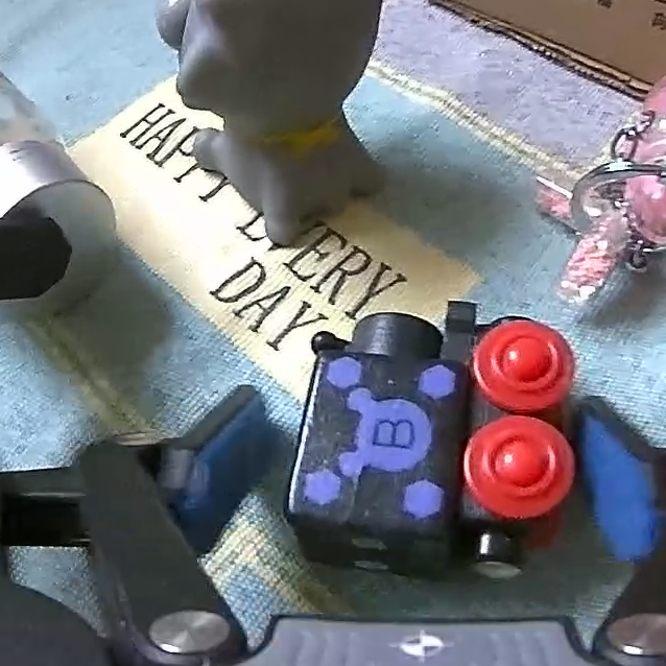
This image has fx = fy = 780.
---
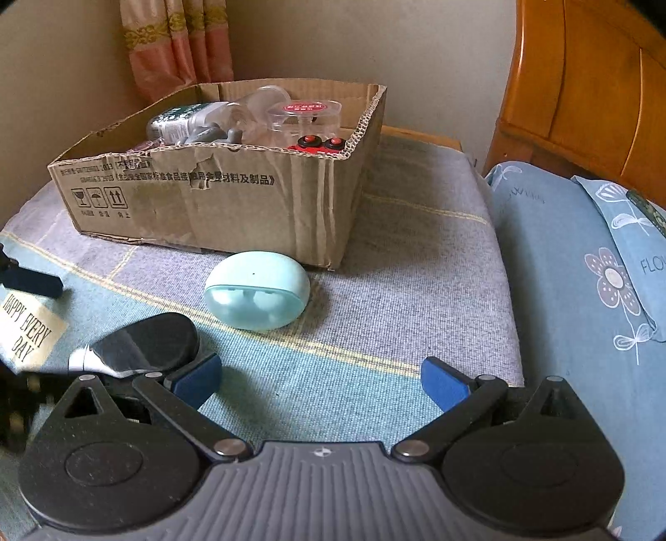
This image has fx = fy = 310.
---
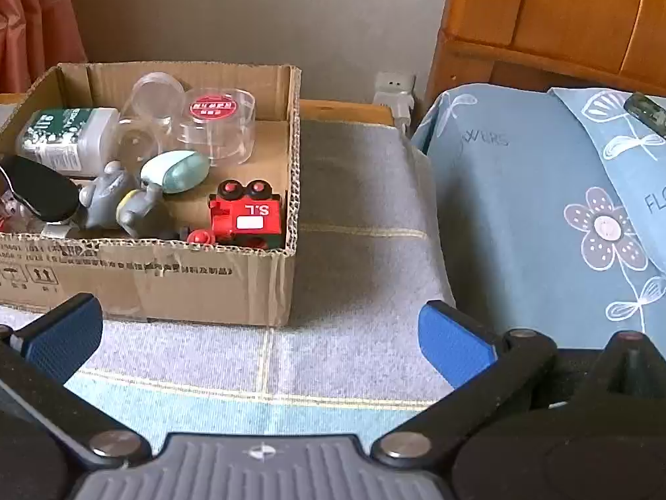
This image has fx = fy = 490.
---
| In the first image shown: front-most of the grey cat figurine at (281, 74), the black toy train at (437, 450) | the black toy train |
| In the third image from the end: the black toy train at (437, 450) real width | 4.7 cm |
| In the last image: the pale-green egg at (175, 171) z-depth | 38.3 cm |
